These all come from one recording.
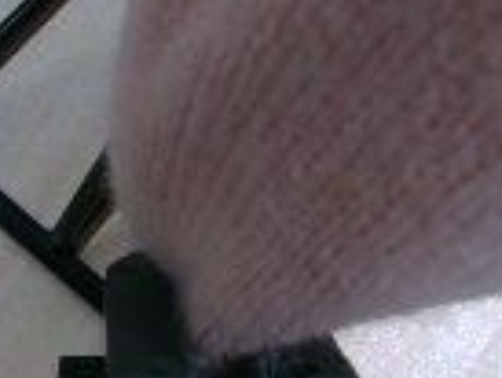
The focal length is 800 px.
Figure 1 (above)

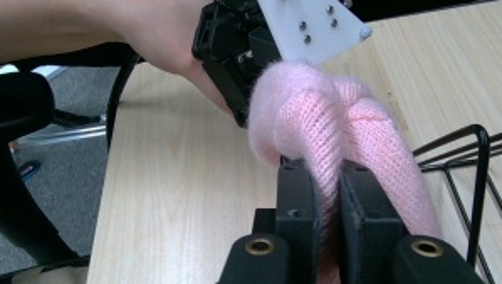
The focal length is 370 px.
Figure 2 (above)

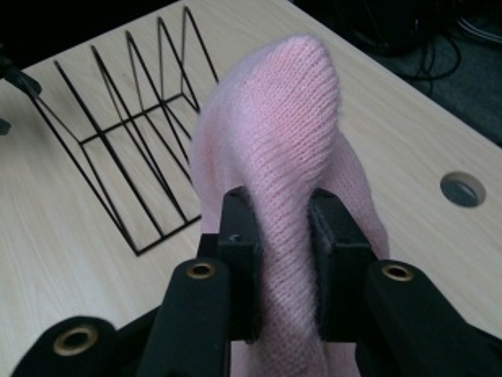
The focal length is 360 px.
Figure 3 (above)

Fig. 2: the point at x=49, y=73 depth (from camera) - 153.3 cm
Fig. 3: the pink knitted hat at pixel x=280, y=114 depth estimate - 9.4 cm
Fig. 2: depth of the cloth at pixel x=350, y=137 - 11.3 cm
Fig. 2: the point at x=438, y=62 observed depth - 37.2 cm
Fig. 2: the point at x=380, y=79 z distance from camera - 36.8 cm
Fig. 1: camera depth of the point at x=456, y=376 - 14.4 cm
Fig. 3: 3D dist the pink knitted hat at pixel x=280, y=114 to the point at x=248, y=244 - 3.8 cm
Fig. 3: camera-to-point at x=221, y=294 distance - 6.2 cm
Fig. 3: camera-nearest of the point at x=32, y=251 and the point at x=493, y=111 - the point at x=32, y=251
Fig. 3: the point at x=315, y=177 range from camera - 9.5 cm
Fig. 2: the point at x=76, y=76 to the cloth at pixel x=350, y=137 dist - 162.7 cm
